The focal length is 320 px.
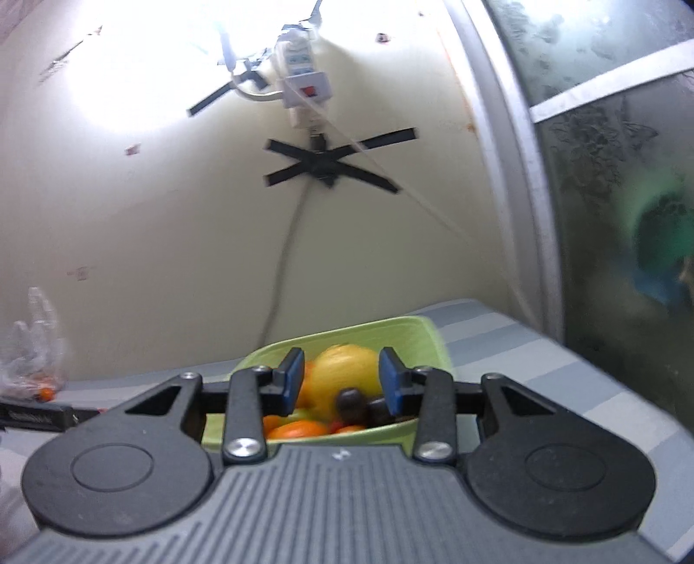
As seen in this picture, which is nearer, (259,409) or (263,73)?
(259,409)

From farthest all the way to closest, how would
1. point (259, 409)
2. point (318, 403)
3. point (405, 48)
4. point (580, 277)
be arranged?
point (405, 48) → point (580, 277) → point (318, 403) → point (259, 409)

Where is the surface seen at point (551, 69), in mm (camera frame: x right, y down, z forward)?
(260, -260, 268)

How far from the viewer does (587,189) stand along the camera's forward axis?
30.2 cm

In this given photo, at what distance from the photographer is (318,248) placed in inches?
19.08

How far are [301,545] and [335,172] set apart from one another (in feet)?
1.54

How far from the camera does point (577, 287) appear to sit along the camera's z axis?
378mm

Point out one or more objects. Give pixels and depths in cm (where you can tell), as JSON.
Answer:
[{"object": "power strip", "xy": [303, 82], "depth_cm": 37.4}, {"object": "cable", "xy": [282, 269]}, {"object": "metal-framed frosted pane", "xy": [607, 173], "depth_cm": 25.6}, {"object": "yellow fruit", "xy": [347, 368], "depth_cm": 22.8}, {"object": "green bin", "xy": [407, 334], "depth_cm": 29.7}]

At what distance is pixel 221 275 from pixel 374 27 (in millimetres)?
487

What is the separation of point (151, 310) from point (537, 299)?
0.66m

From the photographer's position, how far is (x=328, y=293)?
1.630 feet

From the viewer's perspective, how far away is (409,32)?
416 millimetres

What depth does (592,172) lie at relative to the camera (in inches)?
11.09

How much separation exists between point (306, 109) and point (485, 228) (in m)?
0.33

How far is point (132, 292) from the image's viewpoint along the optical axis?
19.62 inches

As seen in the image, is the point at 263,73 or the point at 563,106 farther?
the point at 263,73

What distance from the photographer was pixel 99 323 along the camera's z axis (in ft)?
1.67

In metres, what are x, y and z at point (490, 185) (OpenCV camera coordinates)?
(0.240, -0.153, 0.461)
